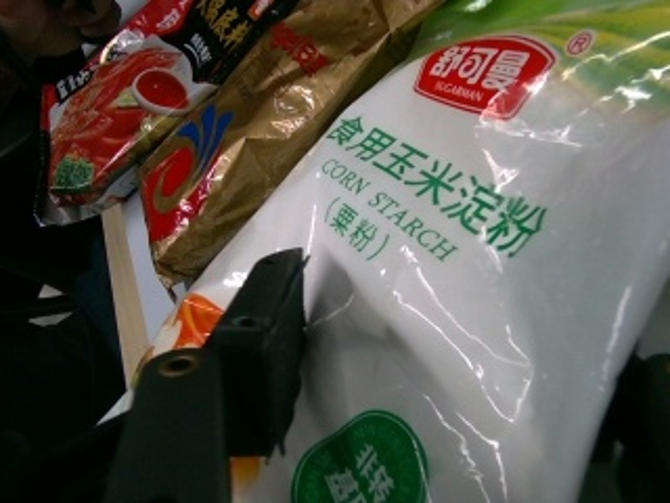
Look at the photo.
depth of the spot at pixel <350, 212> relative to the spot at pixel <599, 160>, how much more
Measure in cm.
About 2.2 cm

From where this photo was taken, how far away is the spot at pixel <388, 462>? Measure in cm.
About 7.5 cm

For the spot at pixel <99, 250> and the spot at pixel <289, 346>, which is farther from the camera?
The spot at pixel <99, 250>

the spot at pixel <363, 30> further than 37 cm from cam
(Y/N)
N

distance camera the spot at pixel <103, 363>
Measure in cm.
About 30.3 cm

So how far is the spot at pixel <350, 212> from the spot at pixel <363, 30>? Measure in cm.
About 9.5 cm

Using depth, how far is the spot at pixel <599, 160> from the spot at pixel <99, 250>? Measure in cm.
About 38.2 cm

